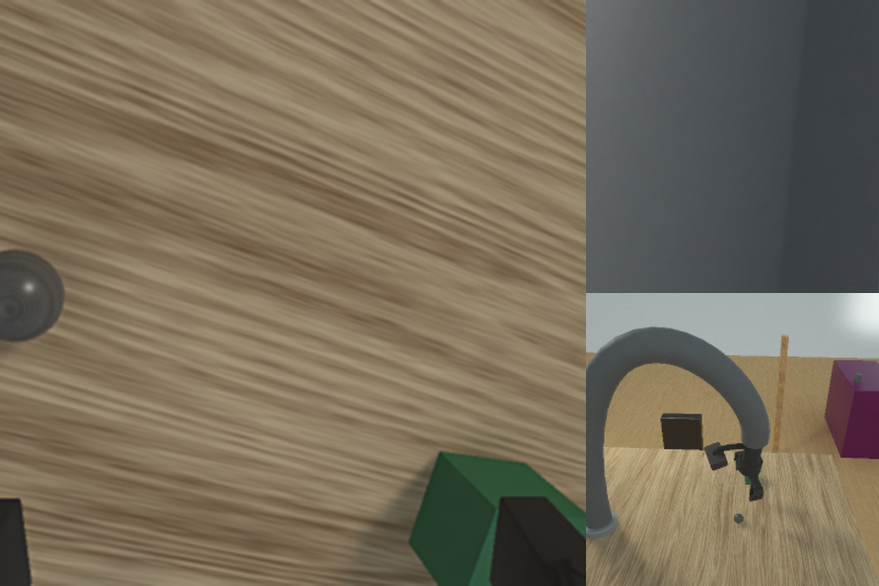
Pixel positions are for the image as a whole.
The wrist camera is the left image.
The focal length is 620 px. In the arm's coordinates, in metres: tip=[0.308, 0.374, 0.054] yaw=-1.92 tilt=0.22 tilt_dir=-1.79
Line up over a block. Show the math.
Block: at (471, 513)
Where the gripper would land: (208, 391)
Error right in the picture ≈ 0.084 m
Error up in the picture ≈ -0.041 m
Picture right, in the arm's axes = (cos(yaw), sin(yaw)) = (cos(-1.92), sin(-1.92)) = (-0.342, -0.940)
Picture up, in the arm's axes = (-sin(yaw), cos(yaw)) = (0.940, -0.342)
Move = error right × picture right + error up × picture up = 0.084 × (-0.342, -0.940) + (-0.041) × (0.940, -0.342) = (-0.067, -0.065) m
New position = tip + move = (0.308, 0.374) + (-0.067, -0.065) = (0.241, 0.309) m
Distance to move = √((-0.067)² + (-0.065)²) = 0.093 m
Already lined up (within 0.02 m)? 0.093 ≥ 0.02, so no
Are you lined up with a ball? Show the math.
Ball: at (15, 295)
Where the gripper would land: (208, 391)
Error right in the picture ≈ -0.053 m
Error up in the picture ≈ 0.043 m
Picture right, in the arm's axes = (cos(yaw), sin(yaw)) = (cos(-1.92), sin(-1.92)) = (-0.342, -0.940)
Picture up, in the arm's axes = (-sin(yaw), cos(yaw)) = (0.940, -0.342)
Move = error right × picture right + error up × picture up = -0.053 × (-0.342, -0.940) + 0.043 × (0.940, -0.342) = (0.059, 0.035) m
New position = tip + move = (0.308, 0.374) + (0.059, 0.035) = (0.367, 0.409) m
Distance to move = √(0.059² + 0.035²) = 0.069 m
Lined up (within 0.02 m)? 0.069 ≥ 0.02, so no
